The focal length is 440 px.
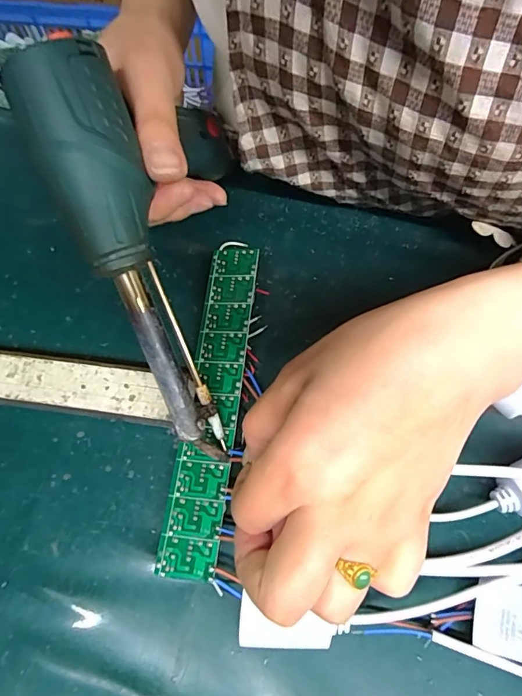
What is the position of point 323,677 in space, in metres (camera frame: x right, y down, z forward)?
(0.031, 0.161, 0.212)

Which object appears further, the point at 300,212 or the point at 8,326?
the point at 300,212

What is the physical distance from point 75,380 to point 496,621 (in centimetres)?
24.3

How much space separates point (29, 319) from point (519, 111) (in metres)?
0.283

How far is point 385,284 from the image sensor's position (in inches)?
11.63

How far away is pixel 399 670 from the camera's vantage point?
21.3cm

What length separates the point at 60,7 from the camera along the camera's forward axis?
893 millimetres

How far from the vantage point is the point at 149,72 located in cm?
20.0

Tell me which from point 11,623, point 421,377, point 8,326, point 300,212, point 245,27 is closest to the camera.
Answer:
point 421,377

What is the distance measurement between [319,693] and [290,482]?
0.128m

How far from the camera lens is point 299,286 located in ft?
0.971

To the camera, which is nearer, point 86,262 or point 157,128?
point 157,128

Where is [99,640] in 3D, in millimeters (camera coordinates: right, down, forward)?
(-80, 145, 217)

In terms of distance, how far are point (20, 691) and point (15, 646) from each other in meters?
0.019

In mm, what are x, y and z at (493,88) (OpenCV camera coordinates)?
(87, -97, 165)

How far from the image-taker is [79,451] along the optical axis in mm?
254

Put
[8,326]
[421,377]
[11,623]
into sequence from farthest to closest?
[8,326]
[11,623]
[421,377]

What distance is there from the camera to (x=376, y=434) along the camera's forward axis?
15.8cm

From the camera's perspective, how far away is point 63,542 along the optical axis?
0.772 feet

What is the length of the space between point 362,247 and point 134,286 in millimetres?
173

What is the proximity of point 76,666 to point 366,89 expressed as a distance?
0.298 m

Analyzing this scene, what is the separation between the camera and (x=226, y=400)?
249mm

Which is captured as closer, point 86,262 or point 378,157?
point 378,157
